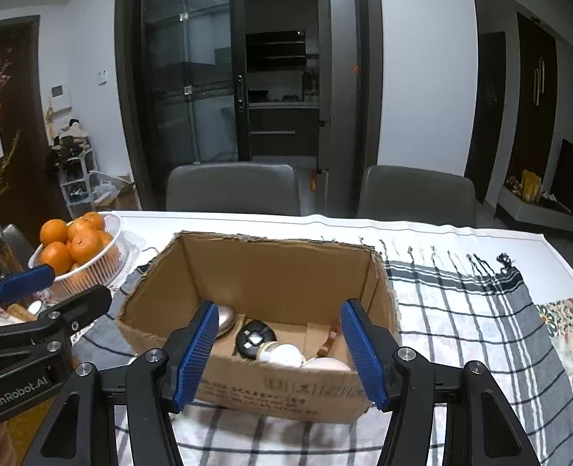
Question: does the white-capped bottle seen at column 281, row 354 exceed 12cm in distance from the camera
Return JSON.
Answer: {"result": true}

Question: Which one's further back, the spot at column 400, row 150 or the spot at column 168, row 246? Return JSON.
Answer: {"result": "spot at column 400, row 150"}

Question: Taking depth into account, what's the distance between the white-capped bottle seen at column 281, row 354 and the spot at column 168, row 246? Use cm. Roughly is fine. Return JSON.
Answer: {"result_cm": 17}

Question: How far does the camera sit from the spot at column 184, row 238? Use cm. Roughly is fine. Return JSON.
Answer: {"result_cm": 29}

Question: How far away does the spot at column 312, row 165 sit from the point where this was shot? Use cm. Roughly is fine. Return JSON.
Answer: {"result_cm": 315}

